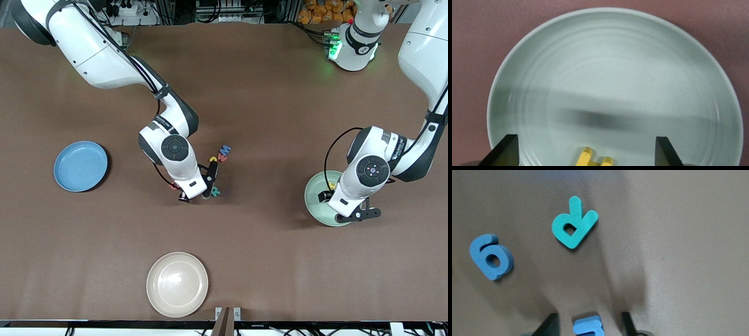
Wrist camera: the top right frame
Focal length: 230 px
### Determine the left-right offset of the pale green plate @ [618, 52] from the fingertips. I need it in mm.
24 mm to the right.

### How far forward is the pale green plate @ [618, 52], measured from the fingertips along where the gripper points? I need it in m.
Approximately 0.032 m.

